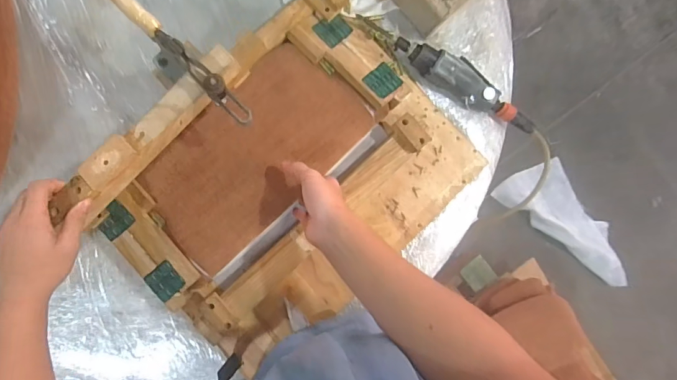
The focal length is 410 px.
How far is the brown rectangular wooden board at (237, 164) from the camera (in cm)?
62.4
